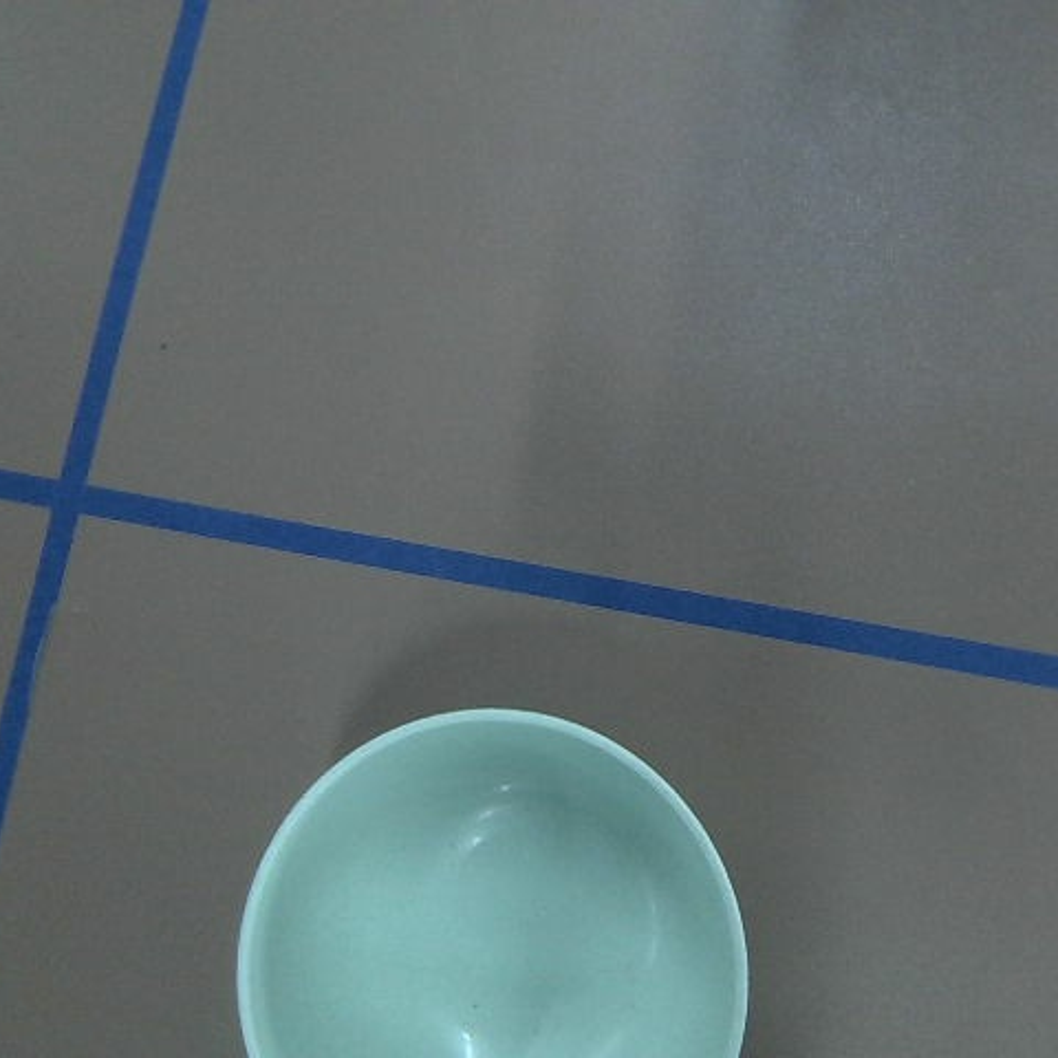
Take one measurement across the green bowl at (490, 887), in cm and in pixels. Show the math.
True size ≈ 12.6 cm
Edges: (254, 883), (728, 883)
Apparent size = 728 - 254 = 474 px
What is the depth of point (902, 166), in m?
0.33
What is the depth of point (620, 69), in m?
0.35
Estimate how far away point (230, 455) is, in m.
0.34
